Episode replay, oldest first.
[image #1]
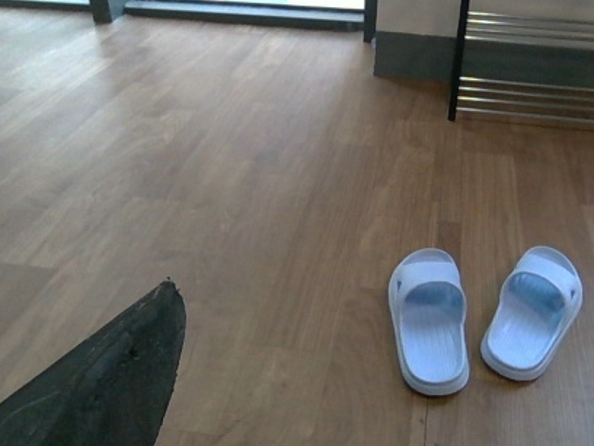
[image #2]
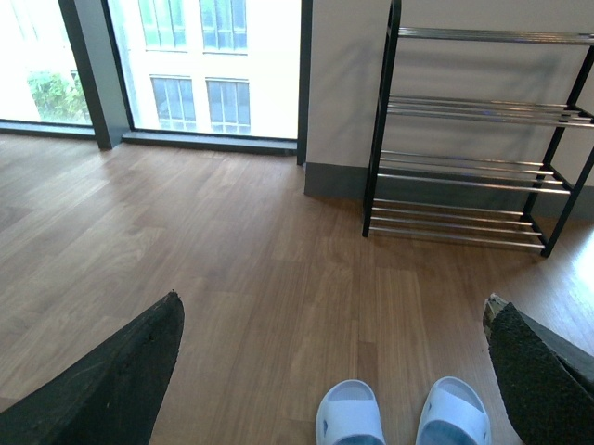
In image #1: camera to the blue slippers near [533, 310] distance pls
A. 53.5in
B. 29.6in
B
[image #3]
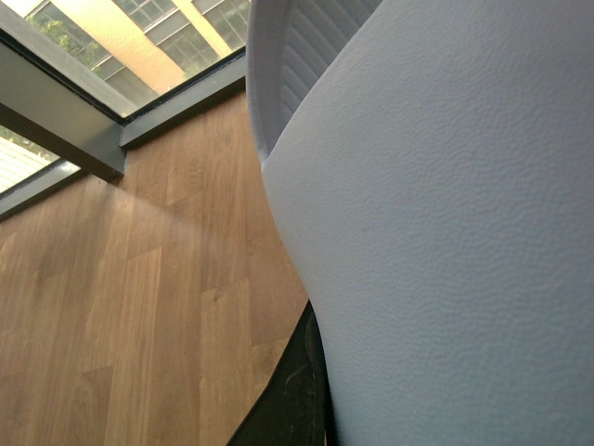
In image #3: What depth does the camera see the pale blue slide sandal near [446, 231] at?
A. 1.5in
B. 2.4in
B
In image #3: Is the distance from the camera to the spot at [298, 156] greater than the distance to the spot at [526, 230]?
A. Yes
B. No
A
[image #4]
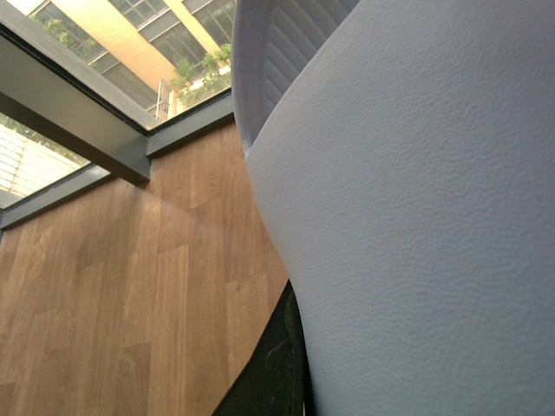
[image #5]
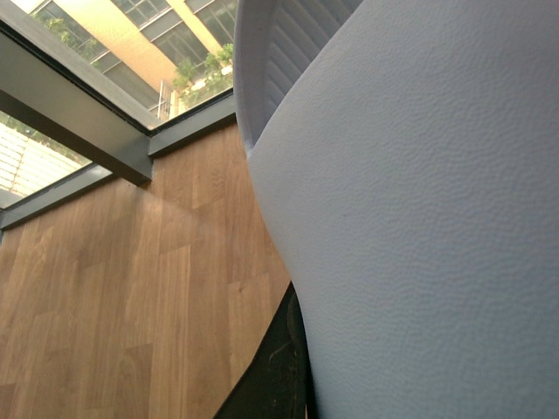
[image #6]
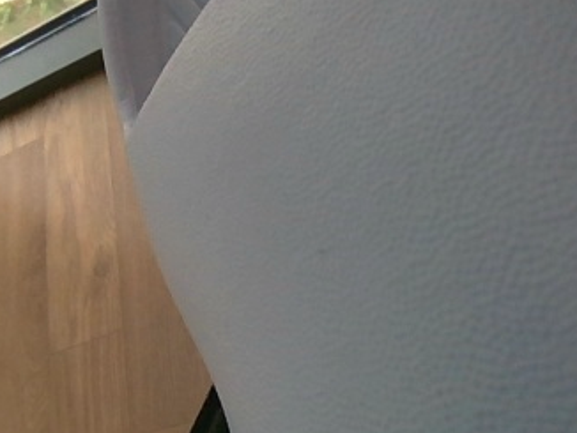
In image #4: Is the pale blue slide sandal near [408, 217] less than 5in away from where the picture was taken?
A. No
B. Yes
B
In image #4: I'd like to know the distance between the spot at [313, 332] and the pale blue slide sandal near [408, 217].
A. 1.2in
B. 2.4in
A
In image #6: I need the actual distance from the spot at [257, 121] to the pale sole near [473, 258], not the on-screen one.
0.9in
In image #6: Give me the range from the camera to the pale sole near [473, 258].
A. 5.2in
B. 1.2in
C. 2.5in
C
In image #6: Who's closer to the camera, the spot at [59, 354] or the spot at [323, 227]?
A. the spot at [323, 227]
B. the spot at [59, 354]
A
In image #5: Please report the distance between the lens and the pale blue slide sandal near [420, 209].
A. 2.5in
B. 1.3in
A
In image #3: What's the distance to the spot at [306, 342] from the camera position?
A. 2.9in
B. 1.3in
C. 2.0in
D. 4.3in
A
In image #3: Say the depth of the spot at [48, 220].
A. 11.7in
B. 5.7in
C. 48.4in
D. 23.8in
C
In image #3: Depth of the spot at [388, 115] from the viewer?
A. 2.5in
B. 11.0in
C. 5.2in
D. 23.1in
A
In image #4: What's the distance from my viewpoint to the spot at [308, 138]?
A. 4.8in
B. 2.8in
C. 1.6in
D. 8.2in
B
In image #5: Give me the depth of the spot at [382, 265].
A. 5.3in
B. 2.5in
B
